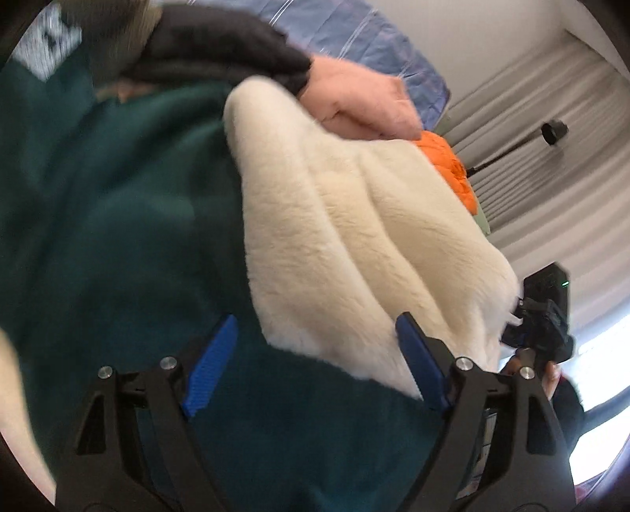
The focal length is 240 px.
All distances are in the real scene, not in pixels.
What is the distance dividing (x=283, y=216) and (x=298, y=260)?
23 mm

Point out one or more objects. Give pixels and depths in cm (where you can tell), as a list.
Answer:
- orange puffer jacket (449,165): 43.7 cm
- cream fleece garment (354,220)
- dark green garment (118,204): 10.9 cm
- black jacket (220,43)
- pink garment (362,102): 25.6 cm
- blue plaid cover (374,47): 76.1 cm

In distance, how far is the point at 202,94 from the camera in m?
0.173

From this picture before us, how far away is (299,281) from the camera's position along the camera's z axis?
11.0 cm

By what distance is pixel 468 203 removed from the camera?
44.3 centimetres

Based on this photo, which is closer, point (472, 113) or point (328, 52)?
point (328, 52)

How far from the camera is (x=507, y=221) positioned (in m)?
1.043

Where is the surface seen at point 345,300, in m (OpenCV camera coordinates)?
(0.013, 0.022, 0.106)

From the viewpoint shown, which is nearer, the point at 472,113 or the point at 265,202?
the point at 265,202

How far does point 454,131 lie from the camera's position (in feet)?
4.325

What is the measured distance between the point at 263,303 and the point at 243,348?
0.131ft

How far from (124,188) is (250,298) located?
112mm

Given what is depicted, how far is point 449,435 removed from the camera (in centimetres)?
4.0

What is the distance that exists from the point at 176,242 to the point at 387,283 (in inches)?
4.98

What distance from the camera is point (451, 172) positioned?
1.408 feet

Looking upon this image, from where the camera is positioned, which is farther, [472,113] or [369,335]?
[472,113]

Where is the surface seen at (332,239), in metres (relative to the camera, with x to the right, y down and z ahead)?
(0.008, -0.005, 0.116)

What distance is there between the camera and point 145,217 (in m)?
0.121
